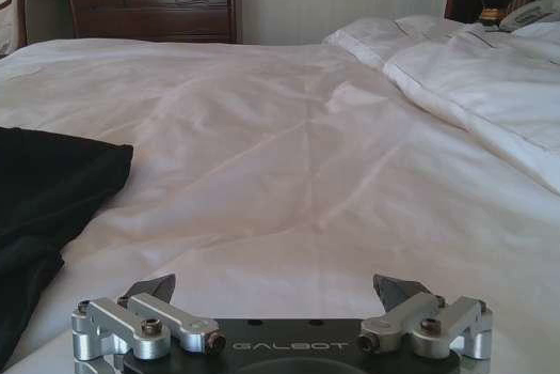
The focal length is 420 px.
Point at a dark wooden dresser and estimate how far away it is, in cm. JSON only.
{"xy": [173, 4], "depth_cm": 279.4}
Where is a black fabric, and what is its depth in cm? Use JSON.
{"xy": [8, 195], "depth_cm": 45.4}
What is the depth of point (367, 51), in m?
1.080
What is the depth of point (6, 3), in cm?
323.4
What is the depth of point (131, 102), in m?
0.744
